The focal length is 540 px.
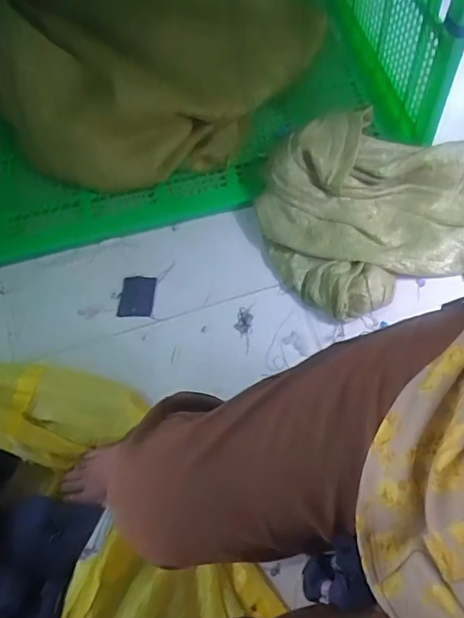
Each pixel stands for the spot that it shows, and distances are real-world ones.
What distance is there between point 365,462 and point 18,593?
19.35 inches

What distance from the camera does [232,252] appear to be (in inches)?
38.89

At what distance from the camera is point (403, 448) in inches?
13.14

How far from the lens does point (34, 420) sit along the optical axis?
802 millimetres

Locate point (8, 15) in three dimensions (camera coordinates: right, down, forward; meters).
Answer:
(-0.382, -0.505, 0.983)

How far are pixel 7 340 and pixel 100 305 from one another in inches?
6.61

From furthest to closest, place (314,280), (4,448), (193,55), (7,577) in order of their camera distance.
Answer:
(193,55)
(314,280)
(4,448)
(7,577)

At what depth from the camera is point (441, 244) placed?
3.038ft

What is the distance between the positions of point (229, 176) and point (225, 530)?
80.8cm

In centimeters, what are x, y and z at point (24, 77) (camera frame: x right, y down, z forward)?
(-34.9, -39.2, 96.0)

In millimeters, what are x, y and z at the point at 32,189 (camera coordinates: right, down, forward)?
(-370, -221, 1045)

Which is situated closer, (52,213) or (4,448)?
(4,448)

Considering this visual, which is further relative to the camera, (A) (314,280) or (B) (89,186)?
(B) (89,186)

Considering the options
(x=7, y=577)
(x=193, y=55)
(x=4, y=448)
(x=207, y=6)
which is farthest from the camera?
(x=193, y=55)

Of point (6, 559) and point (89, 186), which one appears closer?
point (6, 559)

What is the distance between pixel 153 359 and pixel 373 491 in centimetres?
61.6

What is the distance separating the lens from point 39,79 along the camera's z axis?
37.19 inches

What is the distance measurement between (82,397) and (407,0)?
85.6 cm

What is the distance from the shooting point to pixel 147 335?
0.937 m

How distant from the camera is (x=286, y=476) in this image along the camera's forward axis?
0.350 meters

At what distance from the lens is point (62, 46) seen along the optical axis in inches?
37.77

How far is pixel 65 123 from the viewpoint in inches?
38.06

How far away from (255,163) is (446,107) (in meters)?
0.378
